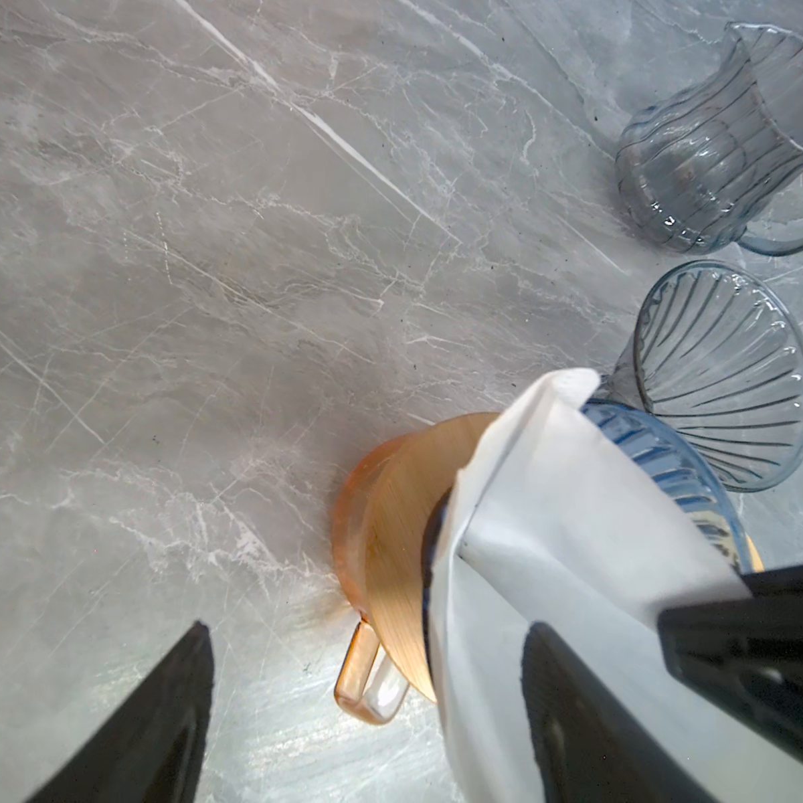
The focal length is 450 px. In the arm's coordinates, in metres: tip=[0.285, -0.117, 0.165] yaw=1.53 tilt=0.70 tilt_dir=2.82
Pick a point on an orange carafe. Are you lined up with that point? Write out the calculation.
Orange carafe: pixel (356, 684)
Spot straight below the gripper: (302, 554)
Offset right in the picture ≈ 0.019 m
Offset up in the picture ≈ -0.044 m
Picture right, in the arm's axes = (cos(yaw), sin(yaw)) = (cos(1.53), sin(1.53)) = (0.041, 0.999)
Picture up, in the arm's axes = (-sin(yaw), cos(yaw)) = (-0.999, 0.041)
Move = offset right × picture right + offset up × picture up = 0.019 × (0.041, 0.999) + (-0.044) × (-0.999, 0.041) = (0.045, 0.017) m
Target = tip + move = (0.285, -0.117) + (0.045, 0.017) = (0.330, -0.100) m
Distance to move = √(0.045² + 0.017²) = 0.048 m
Lined up (within 0.02 m)? 0.048 ≥ 0.02, so no
